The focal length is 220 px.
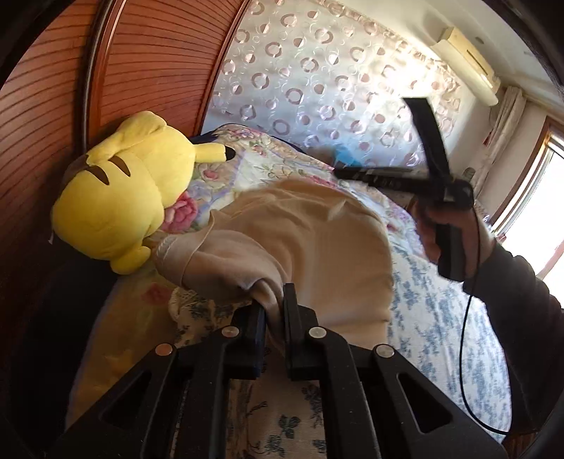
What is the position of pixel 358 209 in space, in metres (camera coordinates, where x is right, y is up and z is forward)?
(0.092, 0.032, 0.234)

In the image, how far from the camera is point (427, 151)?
0.157 metres

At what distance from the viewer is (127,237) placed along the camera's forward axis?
1.032ft

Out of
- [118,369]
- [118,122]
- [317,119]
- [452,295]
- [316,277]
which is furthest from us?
[317,119]

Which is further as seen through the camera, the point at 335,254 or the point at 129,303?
the point at 129,303

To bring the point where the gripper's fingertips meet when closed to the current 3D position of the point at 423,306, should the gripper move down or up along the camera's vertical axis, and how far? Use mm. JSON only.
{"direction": "down", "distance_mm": 66}

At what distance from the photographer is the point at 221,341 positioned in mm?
72

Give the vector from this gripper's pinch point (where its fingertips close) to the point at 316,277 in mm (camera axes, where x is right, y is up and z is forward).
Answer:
(31, 3, 36)

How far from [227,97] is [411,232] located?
1759 mm

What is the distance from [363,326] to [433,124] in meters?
0.189

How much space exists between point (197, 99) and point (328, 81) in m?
1.212

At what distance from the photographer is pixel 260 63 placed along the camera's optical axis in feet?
4.439

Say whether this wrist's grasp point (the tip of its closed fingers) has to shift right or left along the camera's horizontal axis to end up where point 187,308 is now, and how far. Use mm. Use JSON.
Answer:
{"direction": "left", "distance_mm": 146}

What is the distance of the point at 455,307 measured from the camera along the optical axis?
293 mm

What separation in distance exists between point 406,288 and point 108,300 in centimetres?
49.8

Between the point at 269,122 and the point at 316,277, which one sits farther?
the point at 269,122

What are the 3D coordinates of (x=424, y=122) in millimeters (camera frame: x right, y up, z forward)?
(137, 106, 147)

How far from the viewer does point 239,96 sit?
1.554 meters

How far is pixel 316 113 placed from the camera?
5.282 ft

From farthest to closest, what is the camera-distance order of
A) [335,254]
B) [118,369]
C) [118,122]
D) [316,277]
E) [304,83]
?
1. [304,83]
2. [118,122]
3. [118,369]
4. [335,254]
5. [316,277]

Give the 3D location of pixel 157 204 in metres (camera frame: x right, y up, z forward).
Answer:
(-0.239, 0.065, 0.382)

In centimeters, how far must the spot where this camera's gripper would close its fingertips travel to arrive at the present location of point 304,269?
4.4

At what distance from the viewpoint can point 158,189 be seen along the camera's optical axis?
0.393 m

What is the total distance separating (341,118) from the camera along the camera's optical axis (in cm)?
161.7

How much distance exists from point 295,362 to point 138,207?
1.237 ft

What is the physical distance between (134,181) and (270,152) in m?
0.825

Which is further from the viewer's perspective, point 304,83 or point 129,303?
point 304,83
